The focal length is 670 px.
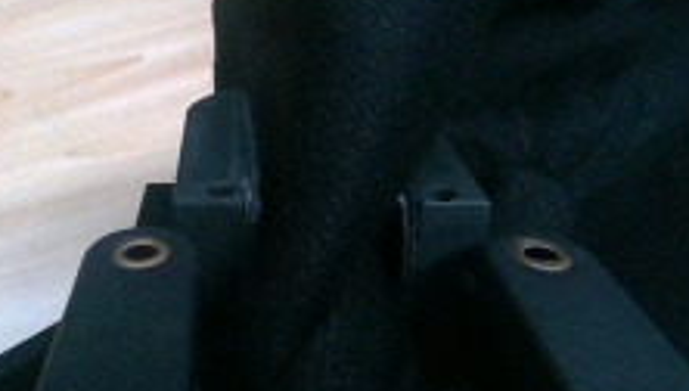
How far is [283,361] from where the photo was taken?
80 mm

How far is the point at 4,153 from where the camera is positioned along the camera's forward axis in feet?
0.987

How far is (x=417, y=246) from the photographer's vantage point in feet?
0.282

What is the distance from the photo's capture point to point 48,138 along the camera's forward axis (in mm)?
311

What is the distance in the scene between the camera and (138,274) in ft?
0.230

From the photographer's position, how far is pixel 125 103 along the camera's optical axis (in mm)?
333

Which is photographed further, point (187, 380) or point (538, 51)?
point (538, 51)

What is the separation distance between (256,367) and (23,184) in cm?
25.7

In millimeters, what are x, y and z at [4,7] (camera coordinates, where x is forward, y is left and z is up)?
(354, 195, 107)

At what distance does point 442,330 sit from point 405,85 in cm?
3.1

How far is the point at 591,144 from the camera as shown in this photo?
0.180 meters

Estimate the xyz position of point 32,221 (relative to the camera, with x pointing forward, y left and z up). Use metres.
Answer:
(0.285, 0.139, -0.013)

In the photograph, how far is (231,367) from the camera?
0.080 m

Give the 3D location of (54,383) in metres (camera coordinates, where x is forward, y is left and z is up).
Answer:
(0.056, 0.025, -0.016)

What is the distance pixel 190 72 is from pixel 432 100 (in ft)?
0.937

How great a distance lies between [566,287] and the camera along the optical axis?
0.246 feet

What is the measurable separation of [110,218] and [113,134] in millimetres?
48

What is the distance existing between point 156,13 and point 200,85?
0.061m

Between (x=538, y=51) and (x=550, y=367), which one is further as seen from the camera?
(x=538, y=51)

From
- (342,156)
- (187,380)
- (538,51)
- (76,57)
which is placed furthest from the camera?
(76,57)

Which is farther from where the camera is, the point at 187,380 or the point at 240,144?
the point at 240,144

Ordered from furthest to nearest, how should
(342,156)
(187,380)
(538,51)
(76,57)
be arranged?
1. (76,57)
2. (538,51)
3. (342,156)
4. (187,380)
